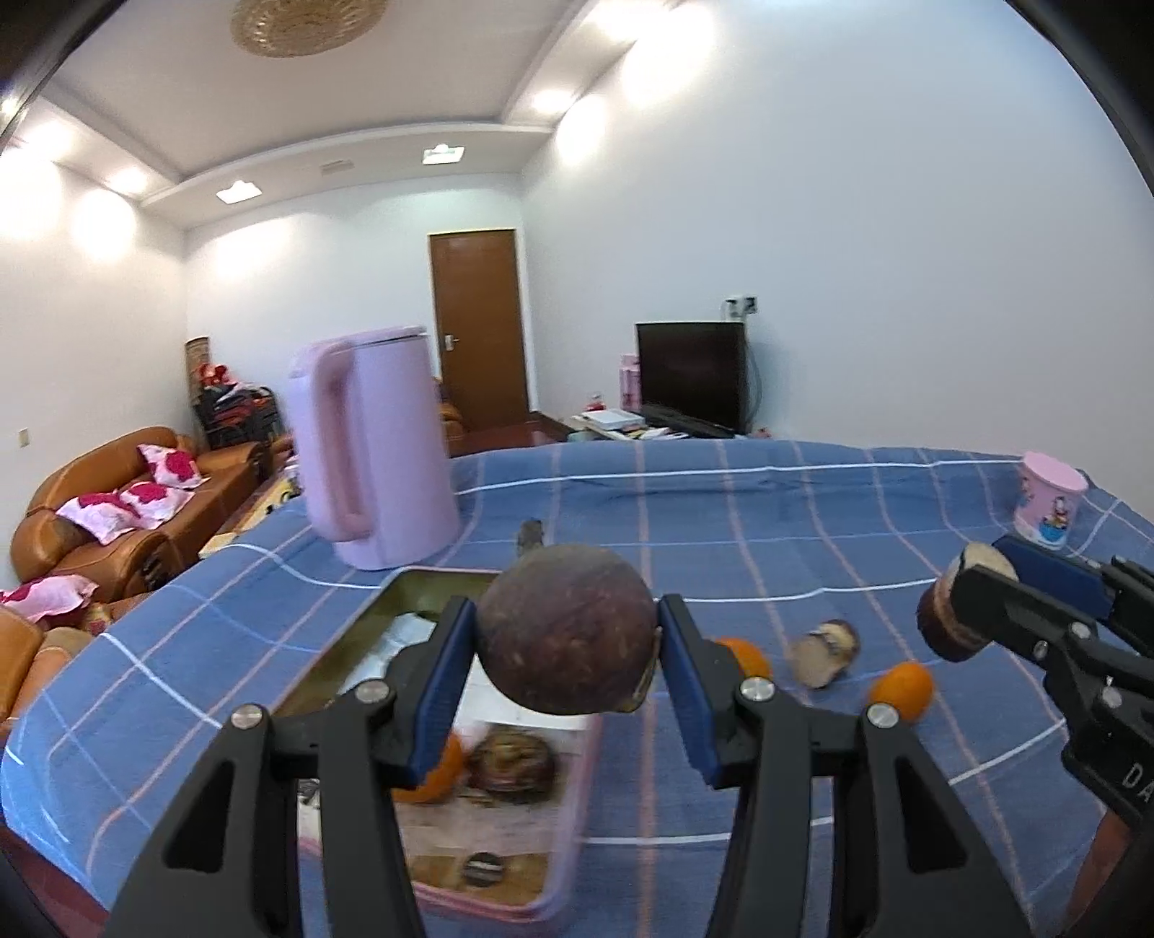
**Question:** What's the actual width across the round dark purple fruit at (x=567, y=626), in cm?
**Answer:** 4.4 centimetres

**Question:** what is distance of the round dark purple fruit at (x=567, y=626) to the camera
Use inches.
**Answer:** 3.8 inches

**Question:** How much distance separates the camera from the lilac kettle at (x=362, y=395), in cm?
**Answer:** 33.2 centimetres

